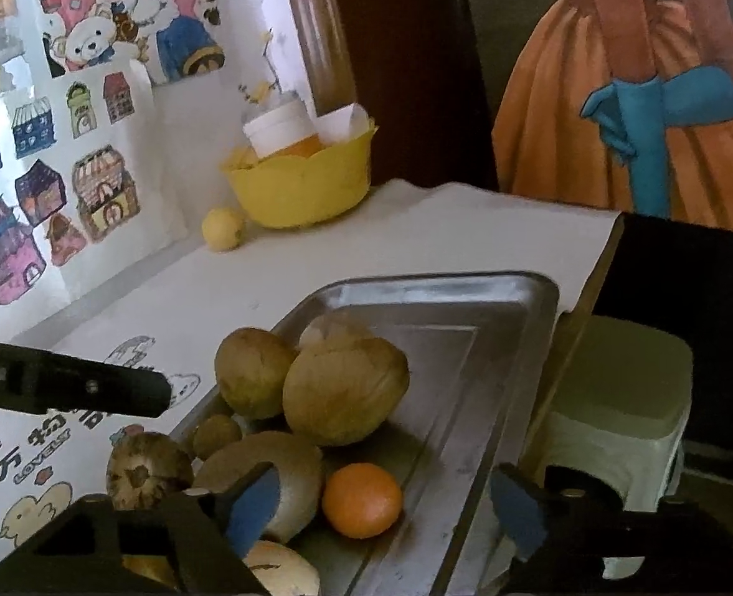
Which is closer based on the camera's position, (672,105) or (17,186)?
(17,186)

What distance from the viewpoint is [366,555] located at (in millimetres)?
177

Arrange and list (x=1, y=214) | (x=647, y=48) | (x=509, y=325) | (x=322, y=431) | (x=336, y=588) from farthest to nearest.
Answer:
(x=647, y=48), (x=1, y=214), (x=509, y=325), (x=322, y=431), (x=336, y=588)

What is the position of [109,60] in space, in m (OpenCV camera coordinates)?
(-0.324, -0.313, 0.467)

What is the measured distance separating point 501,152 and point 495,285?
0.55 m

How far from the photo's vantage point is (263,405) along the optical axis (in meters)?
0.26

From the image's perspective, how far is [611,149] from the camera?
0.65 meters

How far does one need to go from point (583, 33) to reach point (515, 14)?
4.52 inches

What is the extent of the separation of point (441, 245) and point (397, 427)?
0.838 feet

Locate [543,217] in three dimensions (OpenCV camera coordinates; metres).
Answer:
(0.193, -0.093, 0.481)

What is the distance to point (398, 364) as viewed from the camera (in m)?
0.22

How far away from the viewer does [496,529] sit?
0.513ft

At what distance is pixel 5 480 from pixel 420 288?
38.0 centimetres

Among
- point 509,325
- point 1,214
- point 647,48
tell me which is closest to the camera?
point 509,325

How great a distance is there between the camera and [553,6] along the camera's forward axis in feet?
1.90

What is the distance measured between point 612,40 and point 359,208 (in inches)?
18.53

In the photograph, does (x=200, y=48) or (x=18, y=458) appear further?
(x=200, y=48)

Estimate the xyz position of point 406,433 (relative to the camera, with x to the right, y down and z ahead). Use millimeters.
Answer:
(21, 72, 238)

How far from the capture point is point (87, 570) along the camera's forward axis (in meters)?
0.05

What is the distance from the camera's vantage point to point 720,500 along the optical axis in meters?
0.70

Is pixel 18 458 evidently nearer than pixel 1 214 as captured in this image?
Yes

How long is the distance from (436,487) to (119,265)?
493 millimetres

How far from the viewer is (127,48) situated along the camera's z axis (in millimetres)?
482
